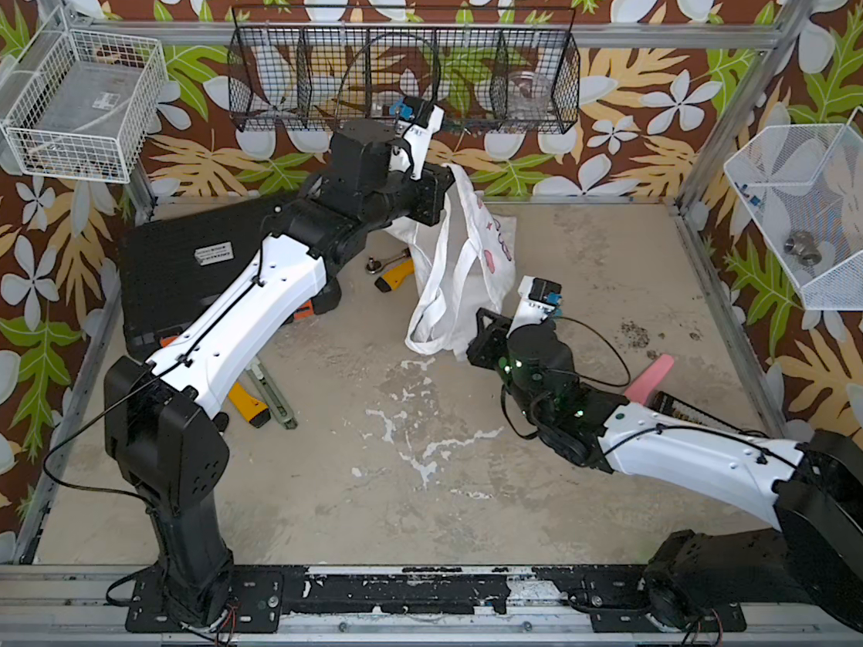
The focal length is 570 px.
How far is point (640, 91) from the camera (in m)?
1.057
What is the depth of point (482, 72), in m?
0.994
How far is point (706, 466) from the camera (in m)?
0.512
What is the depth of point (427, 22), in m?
0.955
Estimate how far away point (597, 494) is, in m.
0.854
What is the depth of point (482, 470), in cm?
87.4
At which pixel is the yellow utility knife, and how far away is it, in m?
(394, 278), 1.073 m
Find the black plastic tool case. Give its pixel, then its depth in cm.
(192, 262), 103.8 cm
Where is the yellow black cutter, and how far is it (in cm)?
(257, 414), 91.0 cm
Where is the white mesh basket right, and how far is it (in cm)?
(844, 213), 83.4 cm
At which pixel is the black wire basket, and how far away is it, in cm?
(476, 70), 99.3 cm
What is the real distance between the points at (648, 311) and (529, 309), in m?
0.437
